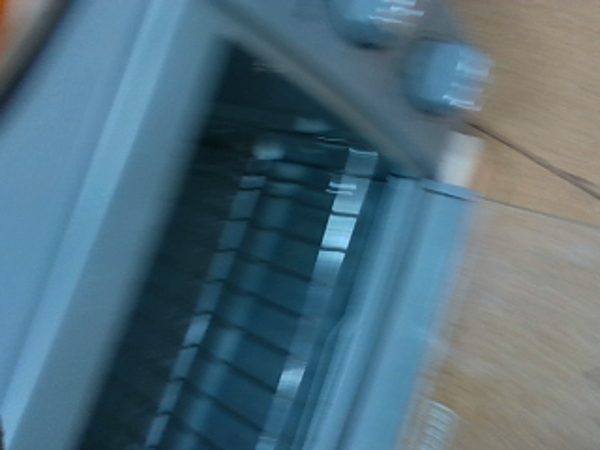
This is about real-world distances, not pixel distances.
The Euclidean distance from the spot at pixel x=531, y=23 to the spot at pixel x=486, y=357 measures 23.3 cm.
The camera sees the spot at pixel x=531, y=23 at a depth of 40.5 cm.
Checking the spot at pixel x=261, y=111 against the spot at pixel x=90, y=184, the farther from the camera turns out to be the spot at pixel x=261, y=111.
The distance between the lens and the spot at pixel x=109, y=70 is 20.1 cm.
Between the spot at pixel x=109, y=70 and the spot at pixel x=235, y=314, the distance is 20.1 cm.
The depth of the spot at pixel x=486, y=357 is 35.4 cm.
